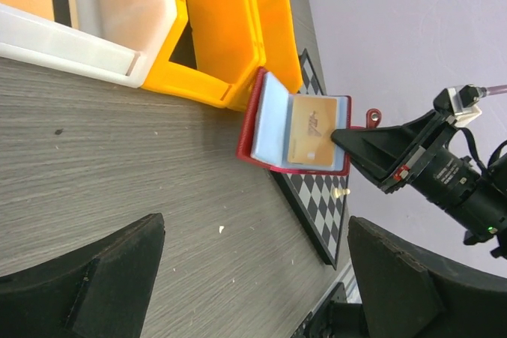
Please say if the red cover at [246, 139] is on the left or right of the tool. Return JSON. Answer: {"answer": "left"}
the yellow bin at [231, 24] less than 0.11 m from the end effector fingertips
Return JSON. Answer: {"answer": false}
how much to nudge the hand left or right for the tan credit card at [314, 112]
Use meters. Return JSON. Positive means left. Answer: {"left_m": -0.071}
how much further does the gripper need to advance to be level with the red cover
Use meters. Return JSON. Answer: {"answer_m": 0.174}
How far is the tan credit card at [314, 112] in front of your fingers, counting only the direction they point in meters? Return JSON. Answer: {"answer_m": 0.237}
